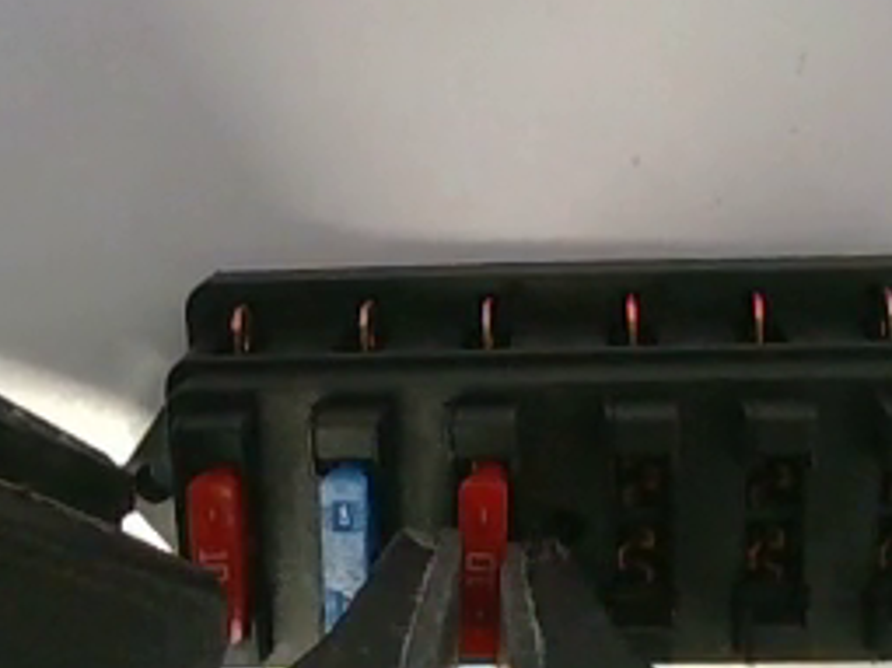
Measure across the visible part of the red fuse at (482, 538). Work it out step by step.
Real span ≈ 2.1 cm
Edge pixels: (482, 463), (482, 659)
Apparent span = 659 − 463 = 196 px
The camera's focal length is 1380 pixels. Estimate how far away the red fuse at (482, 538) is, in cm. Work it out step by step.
Distance from the camera = focal length × real span ÷ apparent span = 1380 × 2.1 ÷ 196 = 14.8 cm
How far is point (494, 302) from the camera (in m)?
0.163
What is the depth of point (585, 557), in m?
0.157
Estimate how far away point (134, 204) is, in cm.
17.7
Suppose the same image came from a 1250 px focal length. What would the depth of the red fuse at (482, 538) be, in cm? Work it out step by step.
Distance from the camera = focal length × real span ÷ apparent span = 1250 × 2.1 ÷ 196 = 13.4 cm
